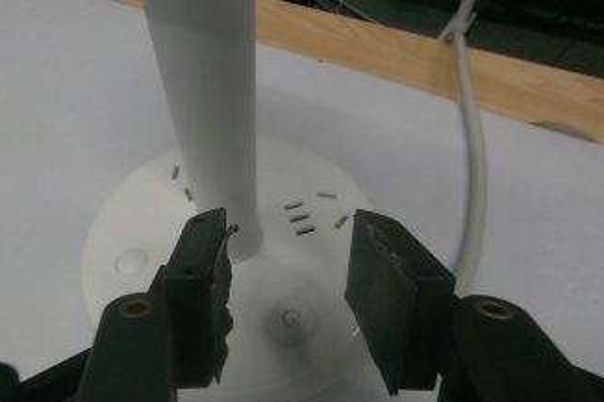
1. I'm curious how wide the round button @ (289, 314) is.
1.6 cm
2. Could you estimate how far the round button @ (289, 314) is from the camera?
13.6 cm
